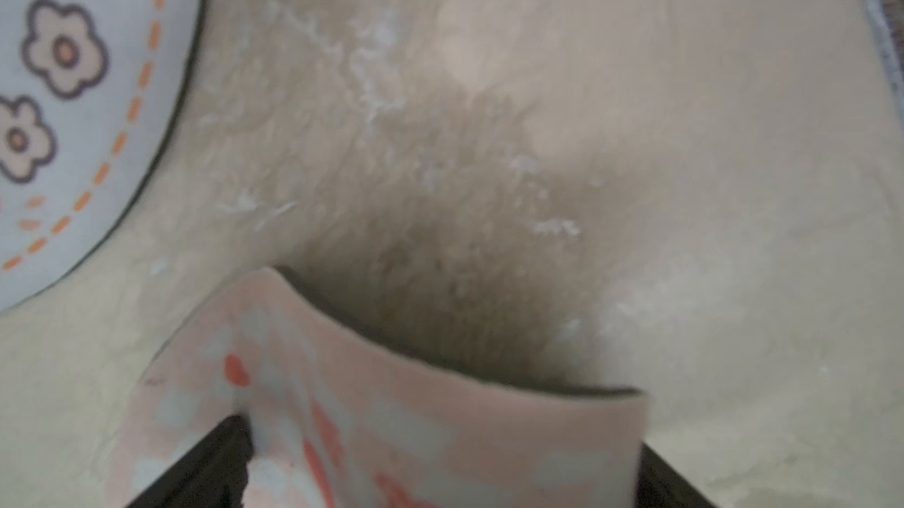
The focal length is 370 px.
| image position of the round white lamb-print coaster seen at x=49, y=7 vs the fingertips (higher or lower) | higher |
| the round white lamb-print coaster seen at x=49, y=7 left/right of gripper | left |
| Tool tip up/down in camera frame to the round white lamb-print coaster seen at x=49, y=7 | up |
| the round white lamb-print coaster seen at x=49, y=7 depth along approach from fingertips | 27 mm |
